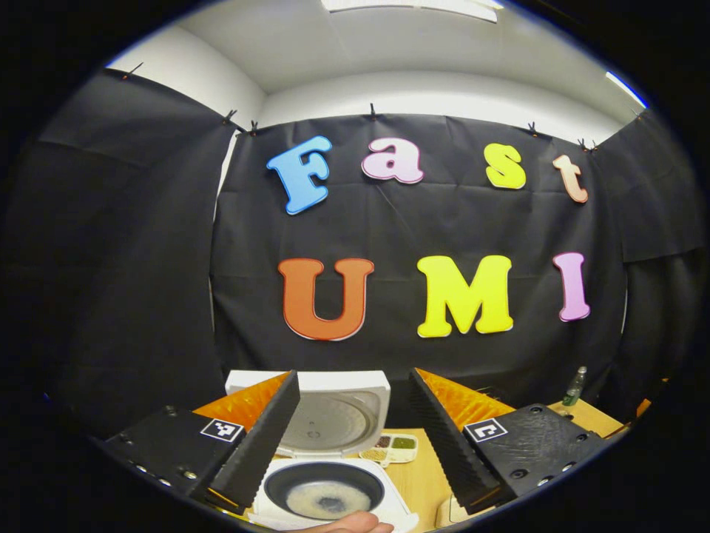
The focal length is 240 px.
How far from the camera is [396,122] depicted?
80.5 centimetres

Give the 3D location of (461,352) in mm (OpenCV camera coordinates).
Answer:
(349, 318, 671)

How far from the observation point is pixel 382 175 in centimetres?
77.8

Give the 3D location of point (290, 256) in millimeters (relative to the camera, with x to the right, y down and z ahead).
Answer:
(-215, -38, 764)

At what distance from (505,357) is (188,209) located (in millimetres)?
1231

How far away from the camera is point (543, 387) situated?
57.4 cm

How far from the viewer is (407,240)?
2.449ft

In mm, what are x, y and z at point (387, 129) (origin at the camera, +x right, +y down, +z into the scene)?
(126, -639, 809)

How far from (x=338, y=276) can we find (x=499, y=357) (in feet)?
2.097

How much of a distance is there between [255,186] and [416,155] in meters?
0.628

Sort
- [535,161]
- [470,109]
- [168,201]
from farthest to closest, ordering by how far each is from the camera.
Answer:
1. [470,109]
2. [535,161]
3. [168,201]

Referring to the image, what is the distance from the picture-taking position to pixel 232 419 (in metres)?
0.074

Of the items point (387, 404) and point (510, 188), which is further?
point (510, 188)

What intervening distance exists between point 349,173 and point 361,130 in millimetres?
255

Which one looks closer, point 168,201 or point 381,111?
point 168,201

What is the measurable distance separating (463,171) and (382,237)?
428 mm

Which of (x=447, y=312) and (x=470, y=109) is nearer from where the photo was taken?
(x=447, y=312)

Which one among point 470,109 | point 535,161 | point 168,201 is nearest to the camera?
point 168,201

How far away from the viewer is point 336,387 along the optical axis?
0.264 meters

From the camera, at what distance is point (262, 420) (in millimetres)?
78

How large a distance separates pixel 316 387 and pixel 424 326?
515 mm

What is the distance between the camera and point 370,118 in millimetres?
819

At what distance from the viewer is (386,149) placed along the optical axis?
80.1cm
